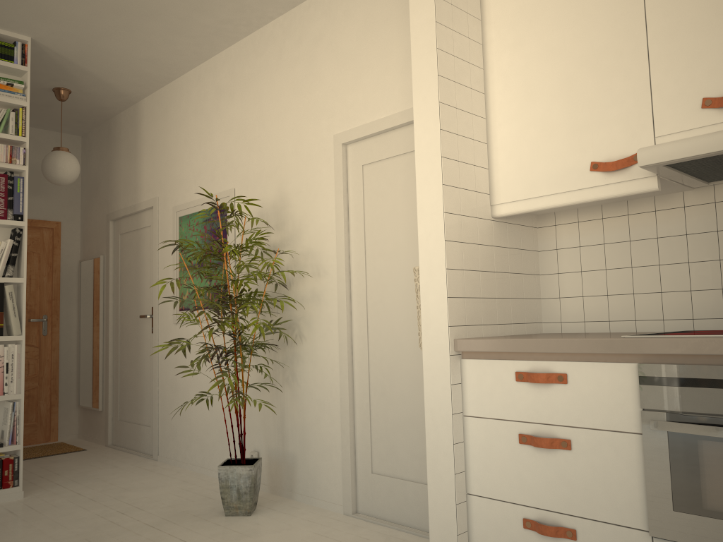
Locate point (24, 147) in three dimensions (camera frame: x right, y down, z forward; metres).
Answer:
(-2.16, -0.76, 4.00)

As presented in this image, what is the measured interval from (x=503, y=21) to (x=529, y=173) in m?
0.59

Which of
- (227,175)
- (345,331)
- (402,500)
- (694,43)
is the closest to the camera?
(694,43)

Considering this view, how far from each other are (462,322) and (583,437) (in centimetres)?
54

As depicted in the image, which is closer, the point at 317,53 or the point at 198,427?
the point at 317,53

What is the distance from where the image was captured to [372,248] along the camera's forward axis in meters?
3.27

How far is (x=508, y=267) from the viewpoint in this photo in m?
2.37

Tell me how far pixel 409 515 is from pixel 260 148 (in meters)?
2.34

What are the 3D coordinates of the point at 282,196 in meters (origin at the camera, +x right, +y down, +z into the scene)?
(-0.48, -0.42, 3.78)

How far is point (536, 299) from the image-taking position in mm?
2493

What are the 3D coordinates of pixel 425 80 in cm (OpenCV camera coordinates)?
(23, -65, 221)

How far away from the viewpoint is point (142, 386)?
16.6ft

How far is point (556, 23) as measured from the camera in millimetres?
2156

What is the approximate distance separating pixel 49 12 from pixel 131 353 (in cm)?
269

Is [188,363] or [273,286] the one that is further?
[188,363]

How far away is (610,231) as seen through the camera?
2.33m

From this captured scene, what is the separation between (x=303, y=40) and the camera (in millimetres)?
3693

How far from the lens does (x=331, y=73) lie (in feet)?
11.5

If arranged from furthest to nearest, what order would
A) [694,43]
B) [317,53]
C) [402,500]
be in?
1. [317,53]
2. [402,500]
3. [694,43]

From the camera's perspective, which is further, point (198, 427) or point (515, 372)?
point (198, 427)

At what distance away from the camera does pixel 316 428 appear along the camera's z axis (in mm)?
3464

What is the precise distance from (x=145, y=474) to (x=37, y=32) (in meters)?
3.00

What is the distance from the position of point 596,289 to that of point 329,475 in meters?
1.80
